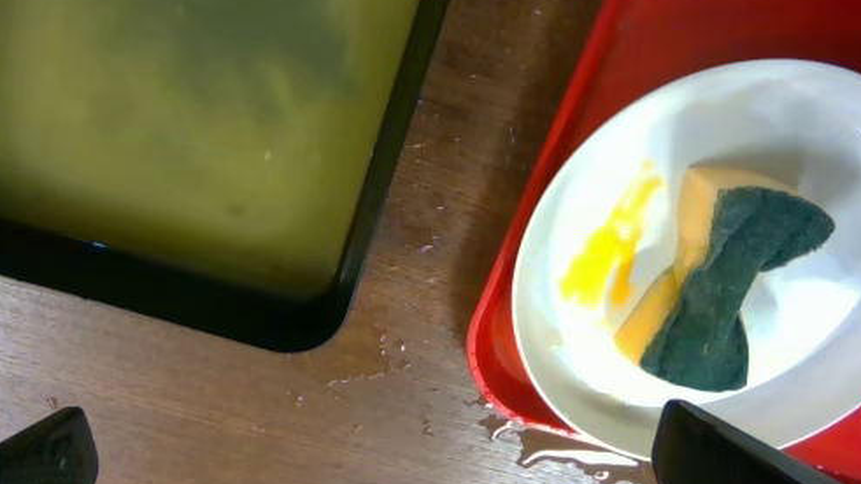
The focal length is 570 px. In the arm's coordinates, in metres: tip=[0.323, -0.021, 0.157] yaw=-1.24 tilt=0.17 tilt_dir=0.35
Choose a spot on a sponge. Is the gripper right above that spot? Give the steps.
Sponge: at (765, 225)
Spot straight below the gripper: (378, 210)
Gap right in the image ≈ 0.151 m
Gap up in the image ≈ 0.001 m
Image right, in the arm's axes = (cos(yaw), sin(yaw)) = (cos(-1.24), sin(-1.24)) = (0.325, -0.946)
Image up, in the arm's axes = (-sin(yaw), cos(yaw)) = (0.946, 0.325)
Move = gap right · image right + gap up · image up = 0.151 · (0.325, -0.946) + 0.001 · (0.946, 0.325) = (0.050, -0.143) m
Goal = tip + move = (0.323, -0.021) + (0.050, -0.143) = (0.373, -0.164) m
Distance to move = √(0.050² + (-0.143)²) = 0.151 m
Lined up (within 0.02 m)? 0.151 ≥ 0.02, so no
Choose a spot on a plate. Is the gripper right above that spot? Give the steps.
Plate: at (791, 120)
Spot straight below the gripper: (378, 210)
Gap right in the image ≈ 0.174 m
Gap up in the image ≈ 0.040 m
Image right, in the arm's axes = (cos(yaw), sin(yaw)) = (cos(-1.24), sin(-1.24)) = (0.325, -0.946)
Image up, in the arm's axes = (-sin(yaw), cos(yaw)) = (0.946, 0.325)
Move = gap right · image right + gap up · image up = 0.174 · (0.325, -0.946) + 0.040 · (0.946, 0.325) = (0.094, -0.152) m
Goal = tip + move = (0.323, -0.021) + (0.094, -0.152) = (0.417, -0.173) m
Distance to move = √(0.094² + (-0.152)²) = 0.179 m
Lined up (within 0.02 m)? 0.179 ≥ 0.02, so no
